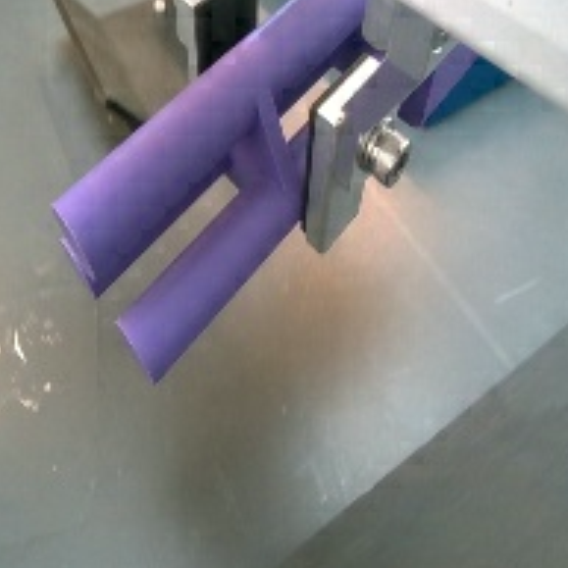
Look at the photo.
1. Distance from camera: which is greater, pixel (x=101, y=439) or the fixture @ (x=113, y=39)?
The fixture @ (x=113, y=39)
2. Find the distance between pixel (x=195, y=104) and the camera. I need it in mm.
108 mm
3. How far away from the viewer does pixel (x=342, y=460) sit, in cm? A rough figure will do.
21 cm
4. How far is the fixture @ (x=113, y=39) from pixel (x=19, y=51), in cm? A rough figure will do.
8 cm
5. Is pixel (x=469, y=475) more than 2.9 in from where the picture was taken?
Yep
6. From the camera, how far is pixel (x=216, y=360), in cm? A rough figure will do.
23 cm
